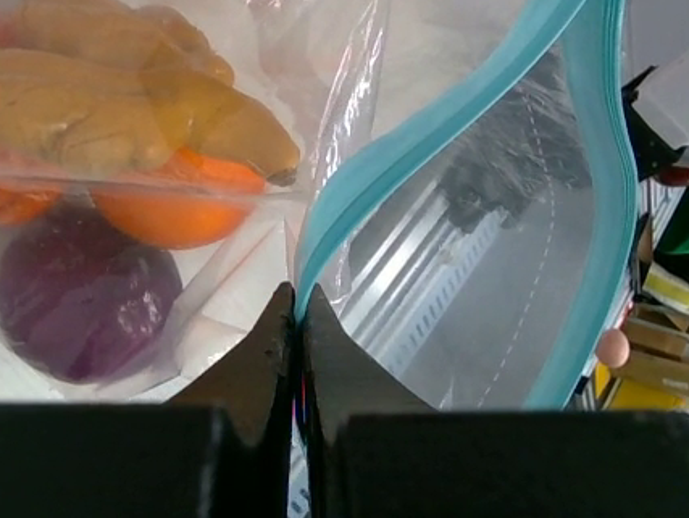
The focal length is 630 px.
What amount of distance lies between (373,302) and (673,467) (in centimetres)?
47.0

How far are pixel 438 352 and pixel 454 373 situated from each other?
1.71 inches

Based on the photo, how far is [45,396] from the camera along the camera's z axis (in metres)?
0.30

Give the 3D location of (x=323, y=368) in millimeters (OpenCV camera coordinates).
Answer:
(-3, 16, 96)

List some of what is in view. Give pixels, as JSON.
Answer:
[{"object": "zipper", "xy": [468, 94]}]

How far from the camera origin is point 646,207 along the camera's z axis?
1027mm

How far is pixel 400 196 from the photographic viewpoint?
0.50 m

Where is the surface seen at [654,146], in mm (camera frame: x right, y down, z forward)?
(233, -86, 486)

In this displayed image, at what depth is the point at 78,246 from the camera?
0.867ft

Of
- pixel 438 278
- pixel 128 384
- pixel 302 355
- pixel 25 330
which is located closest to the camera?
pixel 302 355

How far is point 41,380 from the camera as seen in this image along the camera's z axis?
30.1 centimetres

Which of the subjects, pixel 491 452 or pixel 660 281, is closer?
pixel 491 452

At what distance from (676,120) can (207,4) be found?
352 millimetres

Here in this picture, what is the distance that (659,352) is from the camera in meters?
4.21

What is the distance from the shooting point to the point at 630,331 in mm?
4290

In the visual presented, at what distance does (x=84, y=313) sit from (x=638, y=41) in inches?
30.50

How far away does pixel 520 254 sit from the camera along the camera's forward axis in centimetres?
62.9

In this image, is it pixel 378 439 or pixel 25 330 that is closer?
pixel 378 439
